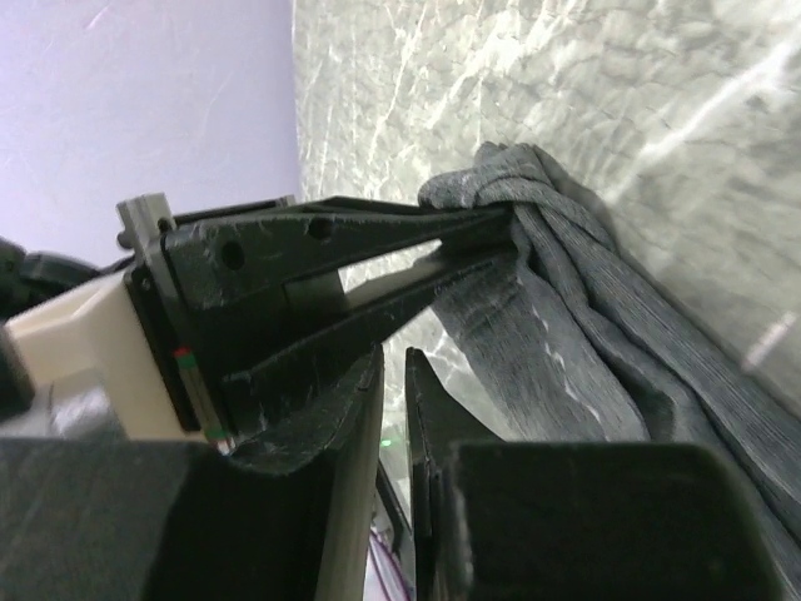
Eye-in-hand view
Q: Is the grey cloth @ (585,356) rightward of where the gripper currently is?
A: Yep
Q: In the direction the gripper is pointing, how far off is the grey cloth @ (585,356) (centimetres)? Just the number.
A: 0.6
